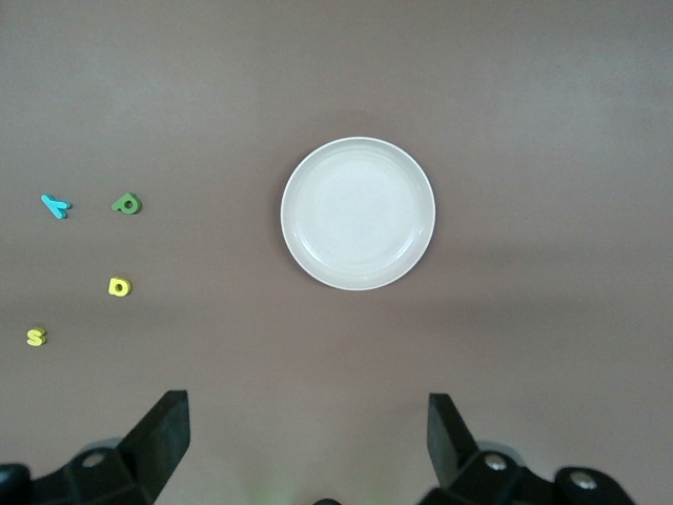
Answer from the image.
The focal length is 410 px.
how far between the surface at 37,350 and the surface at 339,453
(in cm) Straight line: 47.2 cm.
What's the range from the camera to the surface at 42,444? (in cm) 61.8 cm or so.
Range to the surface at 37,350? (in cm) Approximately 58.2 cm.
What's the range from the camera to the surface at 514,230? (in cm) About 55.4 cm from the camera.
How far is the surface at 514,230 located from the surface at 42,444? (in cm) About 76.9 cm.
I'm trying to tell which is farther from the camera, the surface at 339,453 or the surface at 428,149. The surface at 339,453, by depth.
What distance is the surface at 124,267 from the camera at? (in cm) Close to 55.6 cm.
